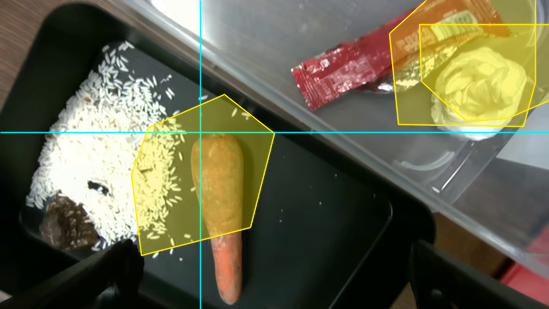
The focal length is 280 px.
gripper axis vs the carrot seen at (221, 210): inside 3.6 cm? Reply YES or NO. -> NO
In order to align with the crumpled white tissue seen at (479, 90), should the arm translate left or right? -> right
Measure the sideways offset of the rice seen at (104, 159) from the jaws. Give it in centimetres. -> left: 12.4 cm
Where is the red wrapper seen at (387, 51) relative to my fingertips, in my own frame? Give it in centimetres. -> right: 7.1 cm, up: 5.4 cm, forward: 11.5 cm
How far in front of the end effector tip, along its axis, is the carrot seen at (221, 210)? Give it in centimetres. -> 7.8 cm
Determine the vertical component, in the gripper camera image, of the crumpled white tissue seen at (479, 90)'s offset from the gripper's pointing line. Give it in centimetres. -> up: 3.6 cm
